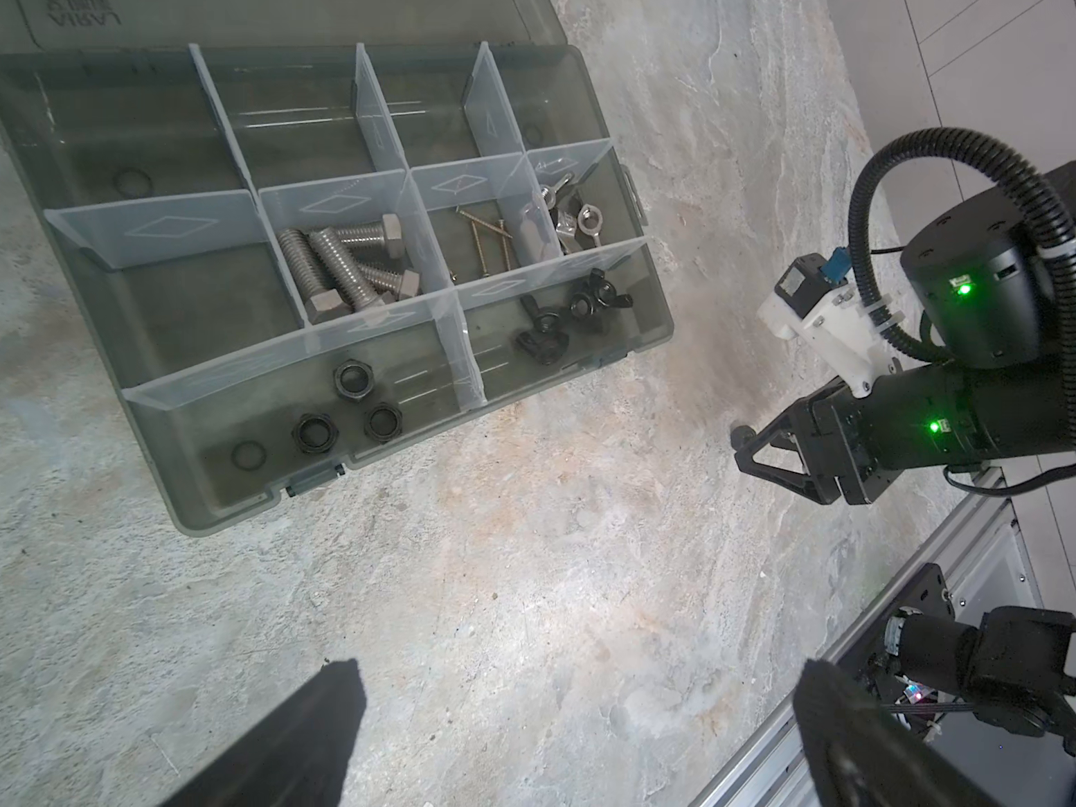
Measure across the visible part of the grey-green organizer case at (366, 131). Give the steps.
Actual size ≈ 30.0 cm
Edge pixels: (61, 262), (569, 46)
Apparent size = √((569 - 61)² + (262 - 46)²) = 552 px
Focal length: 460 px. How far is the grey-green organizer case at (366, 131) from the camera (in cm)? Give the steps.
Distance from the camera = focal length · actual size / apparent size = 460 · 30.0 / 552 = 25.0 cm
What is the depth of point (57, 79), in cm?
20.2
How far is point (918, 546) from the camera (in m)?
0.538
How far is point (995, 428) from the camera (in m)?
0.239
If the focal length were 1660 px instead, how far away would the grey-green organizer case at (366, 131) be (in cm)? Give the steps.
Distance from the camera = focal length · actual size / apparent size = 1660 · 30.0 / 552 = 90.2 cm
